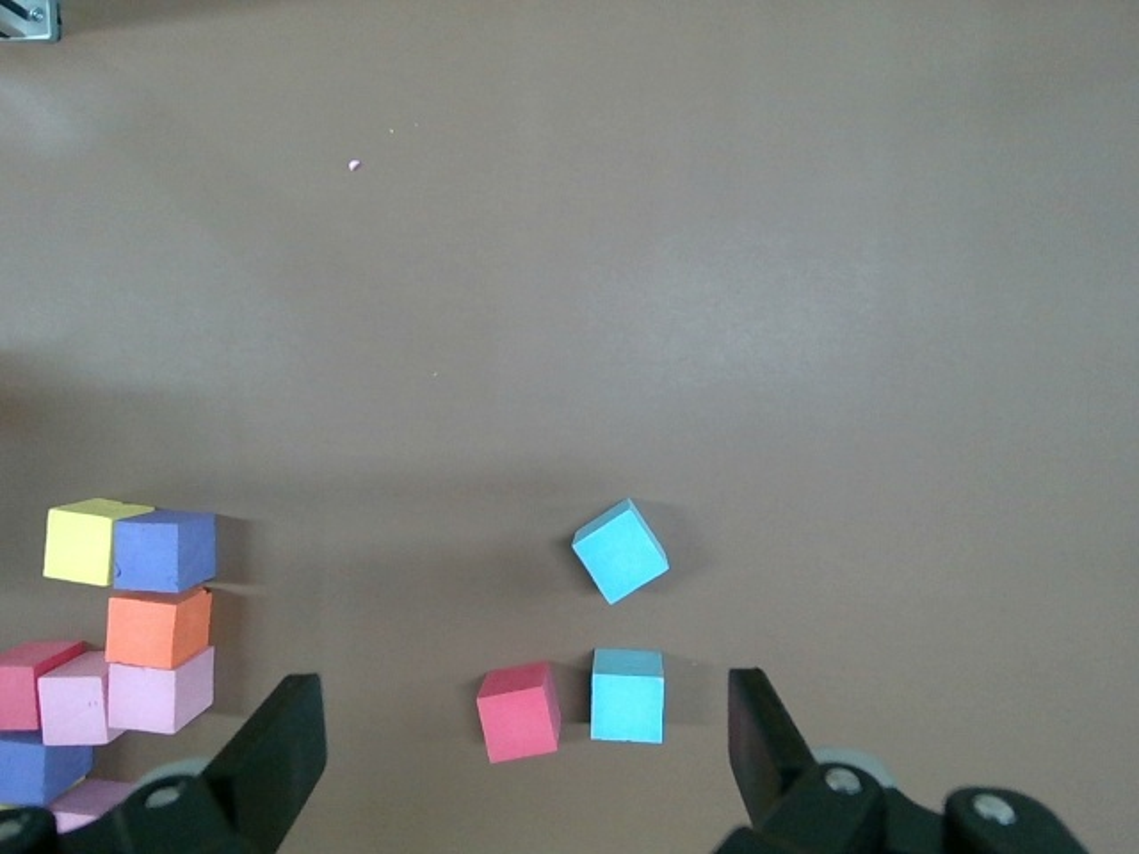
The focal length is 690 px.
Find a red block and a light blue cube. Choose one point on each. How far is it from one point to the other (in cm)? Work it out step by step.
Red block: pixel (520, 712), depth ~ 59.0 cm
Light blue cube: pixel (618, 550), depth ~ 57.5 cm
Gap in the image plane ~ 16.5 cm
Depth gap = 59.0 - 57.5 = 1.5 cm
Total distance = sqrt(gap in the image plane**2 + depth gap**2) = sqrt(16.5**2 + 1.5**2) = 16.6 cm
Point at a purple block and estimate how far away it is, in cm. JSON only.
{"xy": [152, 701], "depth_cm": 61.0}
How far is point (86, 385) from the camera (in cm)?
65.5
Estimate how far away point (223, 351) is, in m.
0.65
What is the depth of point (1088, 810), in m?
0.62
